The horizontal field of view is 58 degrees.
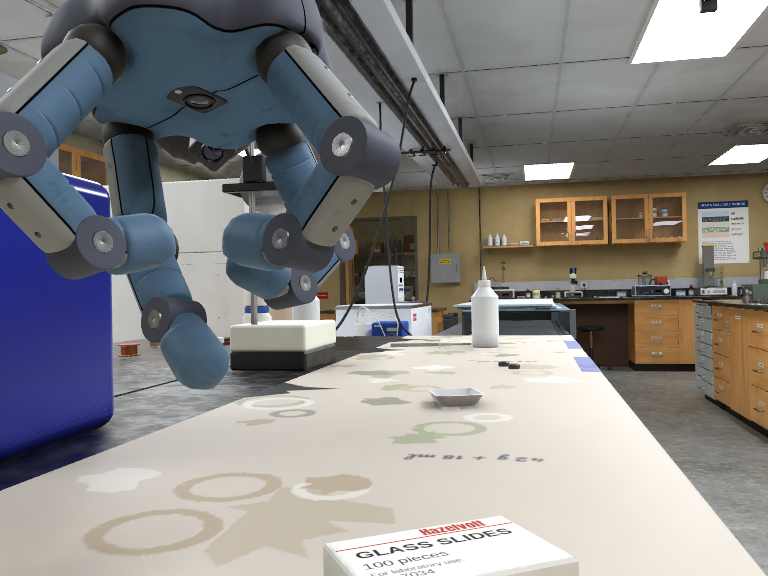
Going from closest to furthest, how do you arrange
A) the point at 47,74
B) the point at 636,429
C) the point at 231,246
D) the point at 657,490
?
the point at 47,74
the point at 231,246
the point at 657,490
the point at 636,429

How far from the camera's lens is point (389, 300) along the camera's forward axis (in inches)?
184.87

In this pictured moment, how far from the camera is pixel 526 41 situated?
3.964m

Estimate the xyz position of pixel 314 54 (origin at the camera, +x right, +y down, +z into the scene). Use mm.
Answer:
(-22, -75, 223)

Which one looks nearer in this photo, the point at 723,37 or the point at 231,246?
the point at 231,246

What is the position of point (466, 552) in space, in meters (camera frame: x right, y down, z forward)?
(0.034, 0.109, 0.286)

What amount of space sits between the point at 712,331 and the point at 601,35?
2.992m

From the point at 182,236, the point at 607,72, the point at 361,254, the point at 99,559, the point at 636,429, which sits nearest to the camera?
the point at 99,559

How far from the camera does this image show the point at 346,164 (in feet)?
0.646

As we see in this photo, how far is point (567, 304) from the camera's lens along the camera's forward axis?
9.212m

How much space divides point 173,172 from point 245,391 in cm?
708.5

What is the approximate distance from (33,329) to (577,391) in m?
0.676

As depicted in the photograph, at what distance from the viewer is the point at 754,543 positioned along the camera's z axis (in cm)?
281.0

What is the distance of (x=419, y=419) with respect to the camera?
769 mm

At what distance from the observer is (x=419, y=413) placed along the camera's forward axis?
2.644 feet

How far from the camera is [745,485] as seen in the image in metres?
3.621

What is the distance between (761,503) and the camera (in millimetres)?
3319

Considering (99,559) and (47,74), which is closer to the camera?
(47,74)

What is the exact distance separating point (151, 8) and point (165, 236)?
6.8 cm

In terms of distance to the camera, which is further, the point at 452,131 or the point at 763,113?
the point at 763,113

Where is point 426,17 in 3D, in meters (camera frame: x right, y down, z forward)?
(0.220, -1.400, 3.587)

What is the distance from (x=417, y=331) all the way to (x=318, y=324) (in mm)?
2963

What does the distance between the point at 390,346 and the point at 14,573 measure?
4.632 ft
